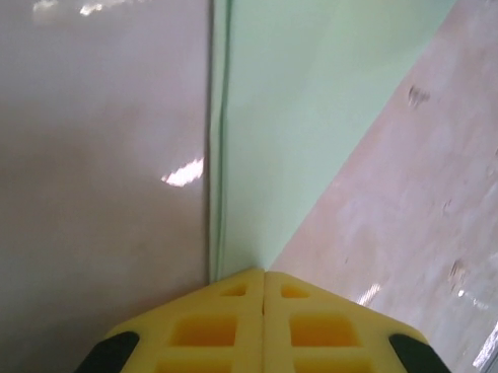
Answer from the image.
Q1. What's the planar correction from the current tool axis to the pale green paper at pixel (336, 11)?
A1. right: 1.6 centimetres, then up: 6.0 centimetres

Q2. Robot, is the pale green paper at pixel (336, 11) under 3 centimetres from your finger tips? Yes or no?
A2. no

